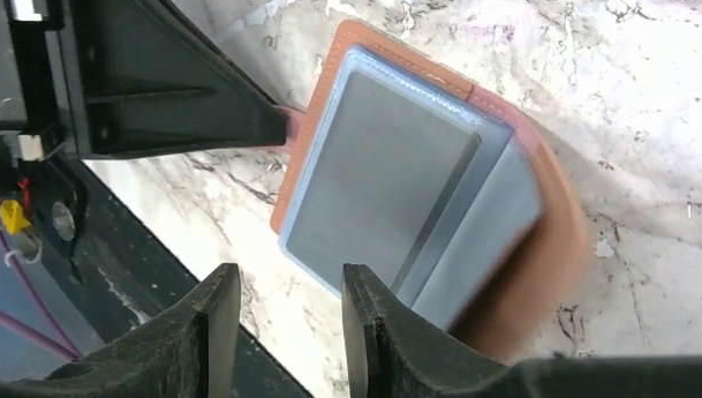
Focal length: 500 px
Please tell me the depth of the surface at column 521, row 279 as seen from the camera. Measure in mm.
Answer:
The camera is 178 mm from the surface at column 521, row 279.
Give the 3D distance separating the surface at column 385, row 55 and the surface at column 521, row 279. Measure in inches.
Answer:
~3.7 in
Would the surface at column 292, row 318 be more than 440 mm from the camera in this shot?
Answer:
No.
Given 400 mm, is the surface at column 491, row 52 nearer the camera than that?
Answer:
Yes.
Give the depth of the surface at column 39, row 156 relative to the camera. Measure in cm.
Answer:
Looks like 16.6 cm.
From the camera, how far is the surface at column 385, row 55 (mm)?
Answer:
It's roughly 189 mm from the lens.
